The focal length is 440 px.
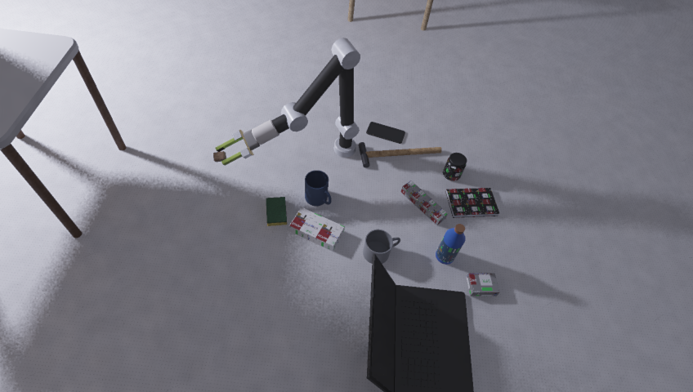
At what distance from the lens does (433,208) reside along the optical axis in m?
1.544

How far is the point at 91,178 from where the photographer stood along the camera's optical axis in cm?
155.1

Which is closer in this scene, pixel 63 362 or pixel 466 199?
pixel 63 362

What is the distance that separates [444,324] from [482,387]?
0.644 ft

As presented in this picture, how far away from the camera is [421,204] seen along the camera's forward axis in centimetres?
155.9

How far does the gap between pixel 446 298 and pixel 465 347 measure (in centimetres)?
15.6

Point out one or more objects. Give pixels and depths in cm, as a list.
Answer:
- hammer (393, 153): 170.6 cm
- mug (319, 193): 150.0 cm
- box (482, 285): 139.2 cm
- laptop (417, 337): 129.5 cm

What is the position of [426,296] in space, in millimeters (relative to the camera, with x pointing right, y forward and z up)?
(251, 1374, -318)

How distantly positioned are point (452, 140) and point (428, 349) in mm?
880

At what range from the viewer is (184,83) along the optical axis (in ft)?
6.148

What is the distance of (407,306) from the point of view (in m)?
1.350

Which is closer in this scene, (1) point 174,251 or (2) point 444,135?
(1) point 174,251

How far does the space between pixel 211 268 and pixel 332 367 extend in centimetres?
49.0

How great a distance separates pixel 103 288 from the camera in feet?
4.330

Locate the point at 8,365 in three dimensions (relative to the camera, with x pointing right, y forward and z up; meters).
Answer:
(-0.910, 1.175, -0.457)

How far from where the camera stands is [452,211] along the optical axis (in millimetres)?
1583

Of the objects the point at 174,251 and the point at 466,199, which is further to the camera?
the point at 466,199

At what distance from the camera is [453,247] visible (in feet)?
4.497
